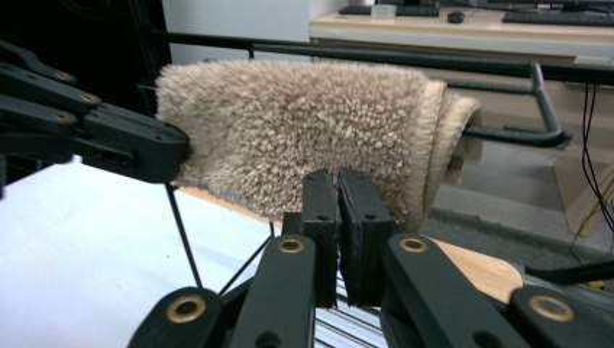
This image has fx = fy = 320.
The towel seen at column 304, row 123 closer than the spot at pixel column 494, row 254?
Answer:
Yes
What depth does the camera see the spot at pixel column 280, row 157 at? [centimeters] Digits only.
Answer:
15.0
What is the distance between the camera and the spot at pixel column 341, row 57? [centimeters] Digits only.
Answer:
102.1
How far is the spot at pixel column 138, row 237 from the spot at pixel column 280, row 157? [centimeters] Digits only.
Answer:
38.6
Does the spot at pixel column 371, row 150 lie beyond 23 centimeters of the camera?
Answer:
No
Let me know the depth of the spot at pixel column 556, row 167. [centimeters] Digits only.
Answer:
161.9
